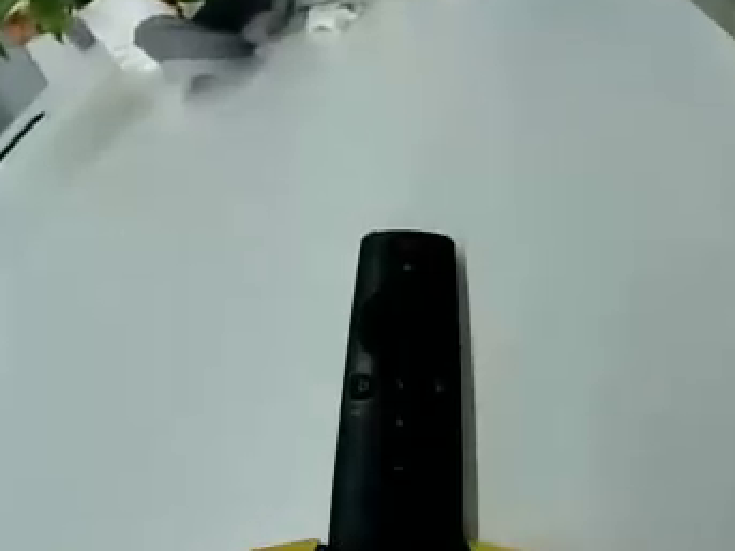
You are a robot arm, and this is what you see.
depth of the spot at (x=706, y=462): 10.7 centimetres
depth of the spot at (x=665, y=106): 21.4 centimetres
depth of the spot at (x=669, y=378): 12.8 centimetres
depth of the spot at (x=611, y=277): 15.8 centimetres
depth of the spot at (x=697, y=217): 16.3 centimetres
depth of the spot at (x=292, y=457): 14.7 centimetres
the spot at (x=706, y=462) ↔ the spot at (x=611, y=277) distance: 7.9 centimetres
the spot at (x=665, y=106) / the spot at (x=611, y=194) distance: 9.7 centimetres
